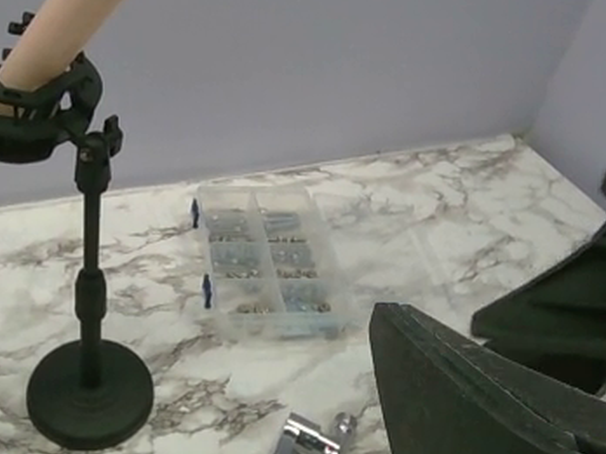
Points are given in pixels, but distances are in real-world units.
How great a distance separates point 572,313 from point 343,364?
0.303 metres

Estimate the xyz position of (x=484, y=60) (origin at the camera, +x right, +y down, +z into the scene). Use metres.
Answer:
(0.240, -0.224, 0.958)

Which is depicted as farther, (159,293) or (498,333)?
(159,293)

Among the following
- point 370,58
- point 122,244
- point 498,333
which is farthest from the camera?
point 370,58

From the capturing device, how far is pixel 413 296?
765 mm

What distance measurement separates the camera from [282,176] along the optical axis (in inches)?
35.09

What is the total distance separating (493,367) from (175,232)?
67.7cm

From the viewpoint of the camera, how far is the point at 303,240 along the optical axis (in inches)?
30.77

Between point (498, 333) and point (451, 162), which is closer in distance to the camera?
point (498, 333)

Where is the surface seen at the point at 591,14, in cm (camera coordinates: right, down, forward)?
(38.6, -28.8, 98.5)

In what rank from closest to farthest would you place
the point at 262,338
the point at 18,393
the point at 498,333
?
1. the point at 498,333
2. the point at 18,393
3. the point at 262,338

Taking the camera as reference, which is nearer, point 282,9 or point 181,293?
point 181,293

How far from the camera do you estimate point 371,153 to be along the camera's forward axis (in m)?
0.970

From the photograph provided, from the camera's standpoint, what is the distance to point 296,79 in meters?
0.827

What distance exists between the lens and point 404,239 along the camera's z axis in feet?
2.746

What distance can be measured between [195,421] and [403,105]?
539 mm

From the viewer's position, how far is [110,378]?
577mm

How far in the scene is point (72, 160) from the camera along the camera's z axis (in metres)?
0.746

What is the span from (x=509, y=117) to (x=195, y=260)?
57.3cm

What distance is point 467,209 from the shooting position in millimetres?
911

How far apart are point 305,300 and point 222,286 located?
8.8 cm

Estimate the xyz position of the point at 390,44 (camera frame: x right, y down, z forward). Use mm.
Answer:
(105, -224, 861)

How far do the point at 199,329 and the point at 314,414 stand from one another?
0.139 metres
